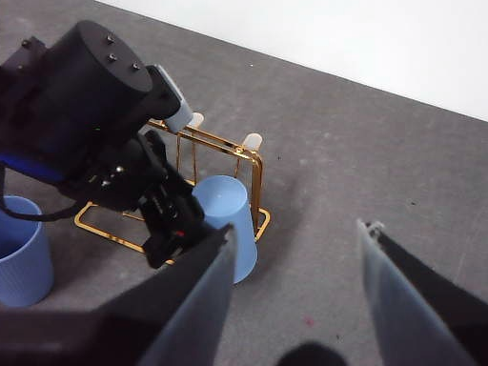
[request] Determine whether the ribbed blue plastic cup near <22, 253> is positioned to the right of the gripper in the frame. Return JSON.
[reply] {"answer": false}
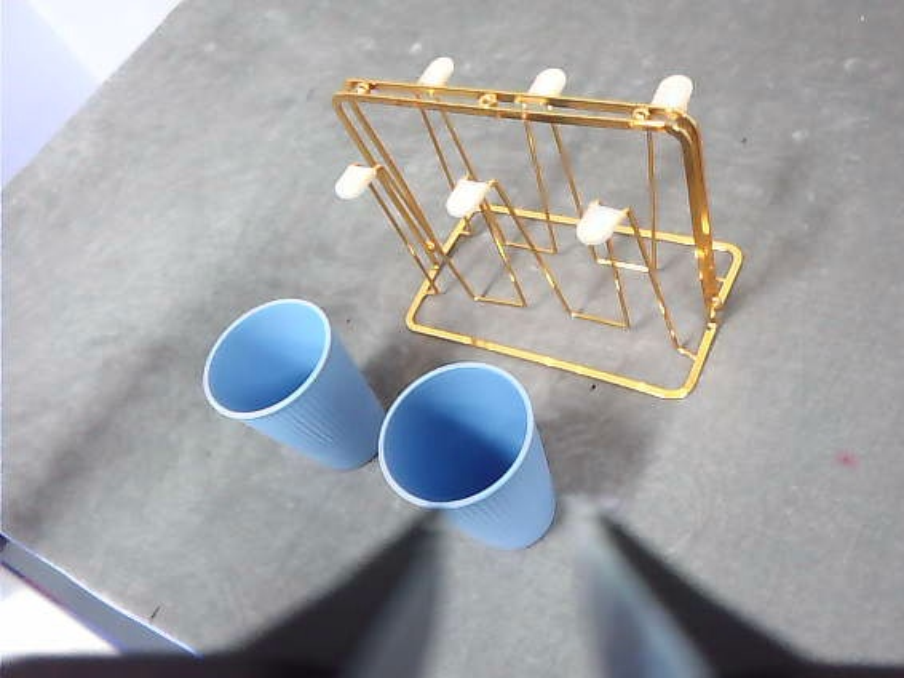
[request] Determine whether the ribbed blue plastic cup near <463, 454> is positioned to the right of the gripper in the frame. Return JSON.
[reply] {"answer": false}
